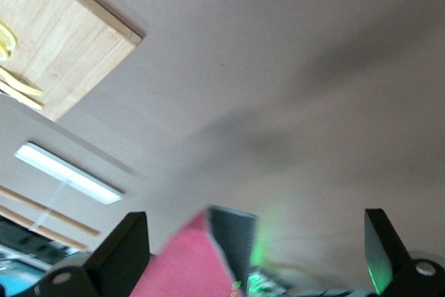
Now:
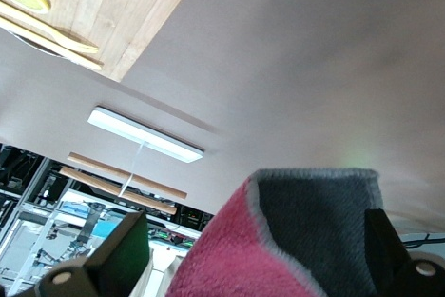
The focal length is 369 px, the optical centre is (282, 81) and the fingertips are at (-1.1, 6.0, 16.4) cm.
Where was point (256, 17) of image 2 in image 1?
[172, 86]
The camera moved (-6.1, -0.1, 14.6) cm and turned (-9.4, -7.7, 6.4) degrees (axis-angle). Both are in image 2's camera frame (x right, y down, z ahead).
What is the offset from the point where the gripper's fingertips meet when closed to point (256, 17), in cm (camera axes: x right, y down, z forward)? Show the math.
Same point in image 1: (172, 86)
Lens distortion: small
With the camera's turn undone = (172, 86) rotated by (9.4, 7.7, -6.4) degrees = (221, 35)
Parallax in x = 221 − 256 = -35 px
Pixels from centre = 221 − 282 = -61 px
Depth = (focal length × move right − pixels from centre × move ahead) / parallax = (369 × (-6.1) − (-61) × 14.6) / (-35) = (-2250.9 − (-890.6)) / (-35) = -1360.3 / (-35) = 38.9 cm
Right of the camera = (x − centre x) × depth / focal length = (256 − 282) × 38.9 / 369 = -2.7 cm
Down from the camera = (y − centre y) × depth / focal length = (17 − 81) × 38.9 / 369 = -6.7 cm
Offset = (right, down, depth) − fingertips = (-2.7, -6.7, 38.9) − (-1.1, 6.0, 16.4) = (-1.6, -12.7, 22.5) cm
If I closed now, would that point be between the fingertips? no
